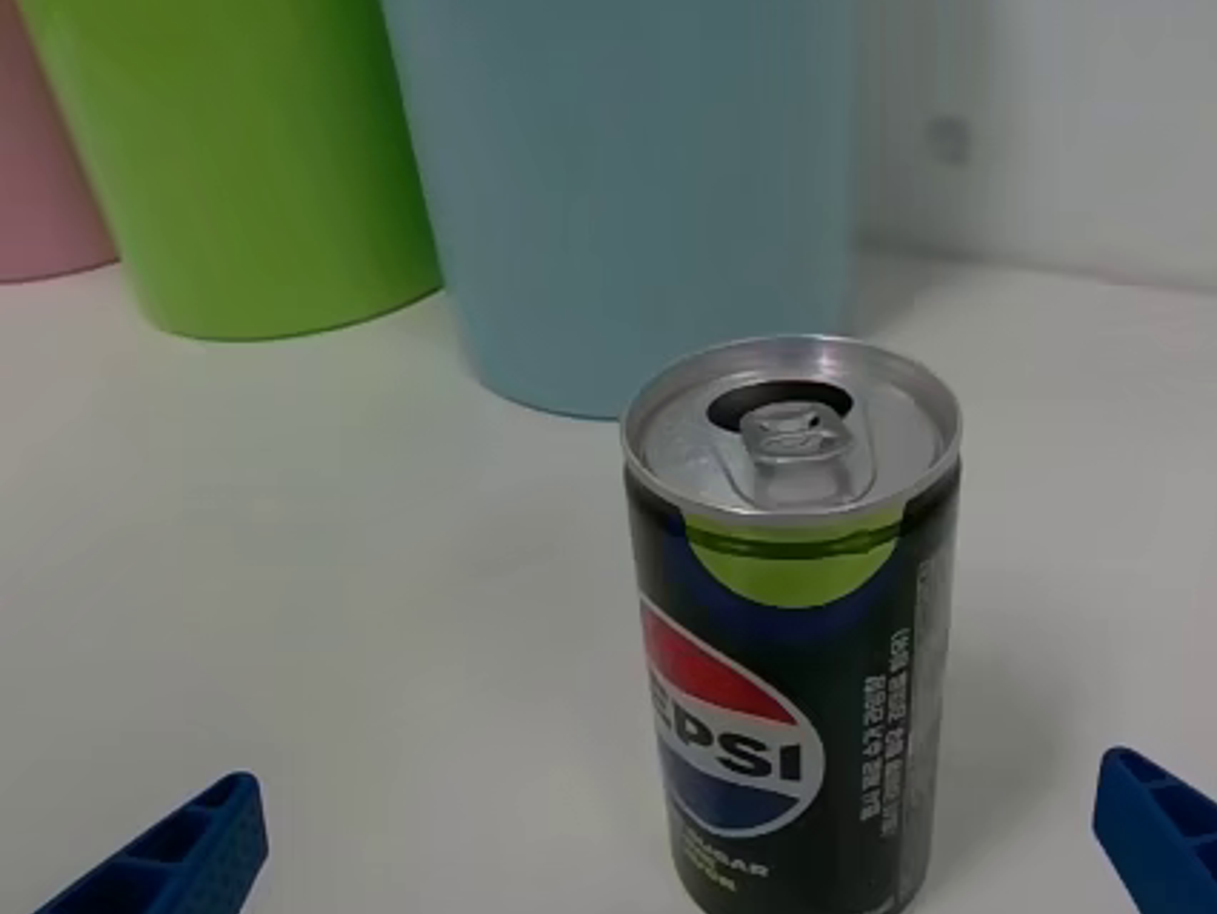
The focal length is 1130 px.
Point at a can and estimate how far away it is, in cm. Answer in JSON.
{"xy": [792, 546], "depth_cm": 15.6}
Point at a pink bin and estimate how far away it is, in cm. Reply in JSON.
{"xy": [44, 204], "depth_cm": 49.5}
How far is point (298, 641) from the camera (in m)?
0.293
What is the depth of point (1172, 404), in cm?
35.5
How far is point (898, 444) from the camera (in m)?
0.170
